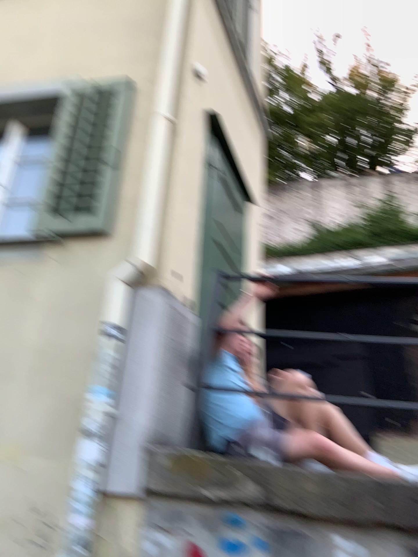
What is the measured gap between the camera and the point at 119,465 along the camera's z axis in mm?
2031

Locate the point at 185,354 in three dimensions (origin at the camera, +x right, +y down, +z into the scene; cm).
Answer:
(-12, 44, 248)

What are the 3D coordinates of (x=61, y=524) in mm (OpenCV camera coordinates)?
(-638, 1091, 2010)

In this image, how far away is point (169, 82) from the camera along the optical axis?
306cm

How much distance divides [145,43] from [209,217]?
4.68 feet

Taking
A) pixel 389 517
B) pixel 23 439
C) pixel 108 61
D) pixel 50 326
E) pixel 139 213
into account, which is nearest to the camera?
pixel 389 517

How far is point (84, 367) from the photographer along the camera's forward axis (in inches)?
91.3

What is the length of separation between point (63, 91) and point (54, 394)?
220 cm

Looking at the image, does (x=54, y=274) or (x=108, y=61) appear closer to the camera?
(x=54, y=274)

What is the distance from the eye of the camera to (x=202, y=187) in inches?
122

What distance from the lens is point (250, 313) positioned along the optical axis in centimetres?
249

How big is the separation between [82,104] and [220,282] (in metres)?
1.66

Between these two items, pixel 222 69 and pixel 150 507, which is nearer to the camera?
pixel 150 507

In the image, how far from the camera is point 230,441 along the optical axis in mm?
2441

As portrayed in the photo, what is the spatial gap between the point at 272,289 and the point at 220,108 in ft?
6.07

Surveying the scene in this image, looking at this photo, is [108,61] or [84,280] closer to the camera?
[84,280]

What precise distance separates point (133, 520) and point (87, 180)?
6.14 feet

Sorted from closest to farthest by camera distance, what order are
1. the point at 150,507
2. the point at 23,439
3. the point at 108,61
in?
the point at 150,507, the point at 23,439, the point at 108,61

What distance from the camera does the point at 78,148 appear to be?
2975mm

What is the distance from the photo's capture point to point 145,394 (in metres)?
2.15

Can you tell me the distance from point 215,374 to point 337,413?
90 cm

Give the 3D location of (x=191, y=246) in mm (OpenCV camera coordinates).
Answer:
(-100, -161, 2789)

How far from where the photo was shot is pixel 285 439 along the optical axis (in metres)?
2.27
